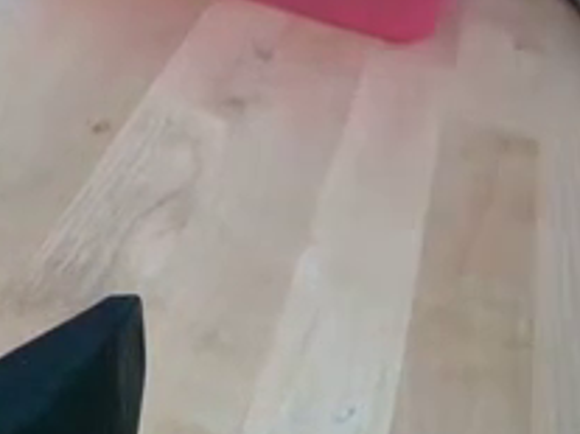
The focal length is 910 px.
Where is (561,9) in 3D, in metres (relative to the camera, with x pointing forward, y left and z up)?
(0.568, -0.174, 0.133)

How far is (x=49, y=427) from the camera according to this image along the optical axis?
0.263 ft

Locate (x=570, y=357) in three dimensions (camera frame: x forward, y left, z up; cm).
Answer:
(34.2, -10.6, -5.3)

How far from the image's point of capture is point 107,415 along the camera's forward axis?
9.4cm

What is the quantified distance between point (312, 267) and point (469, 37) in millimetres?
224

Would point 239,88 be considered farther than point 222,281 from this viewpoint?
Yes

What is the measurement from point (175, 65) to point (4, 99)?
0.284ft

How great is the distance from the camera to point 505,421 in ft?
1.03

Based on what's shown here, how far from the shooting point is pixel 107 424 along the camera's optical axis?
3.71 inches

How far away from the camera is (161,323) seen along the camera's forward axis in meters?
0.33

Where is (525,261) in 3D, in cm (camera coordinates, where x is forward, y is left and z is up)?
(37.9, -9.9, -1.9)

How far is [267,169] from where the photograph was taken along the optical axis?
0.40 meters

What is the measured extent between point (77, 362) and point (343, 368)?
9.61 inches

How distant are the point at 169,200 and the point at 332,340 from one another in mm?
95

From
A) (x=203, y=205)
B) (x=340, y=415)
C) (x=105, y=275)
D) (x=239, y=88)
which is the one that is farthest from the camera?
(x=239, y=88)

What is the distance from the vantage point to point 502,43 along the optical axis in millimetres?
521

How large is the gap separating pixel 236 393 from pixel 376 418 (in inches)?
1.89

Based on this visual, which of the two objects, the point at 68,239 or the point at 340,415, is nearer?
the point at 340,415

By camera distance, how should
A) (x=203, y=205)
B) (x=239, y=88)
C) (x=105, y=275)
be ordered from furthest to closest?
(x=239, y=88) > (x=203, y=205) > (x=105, y=275)

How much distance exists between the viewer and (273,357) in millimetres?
324

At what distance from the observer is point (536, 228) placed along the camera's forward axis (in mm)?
398

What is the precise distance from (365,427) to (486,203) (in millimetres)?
140
